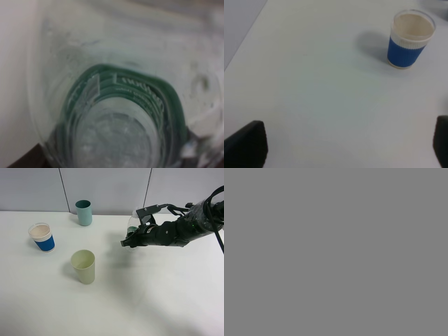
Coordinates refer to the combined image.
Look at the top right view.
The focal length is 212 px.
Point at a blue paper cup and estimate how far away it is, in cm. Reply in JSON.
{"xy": [409, 42], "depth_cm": 35.0}
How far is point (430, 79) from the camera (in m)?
0.412
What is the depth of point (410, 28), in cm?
38.5
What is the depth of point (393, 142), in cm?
34.1
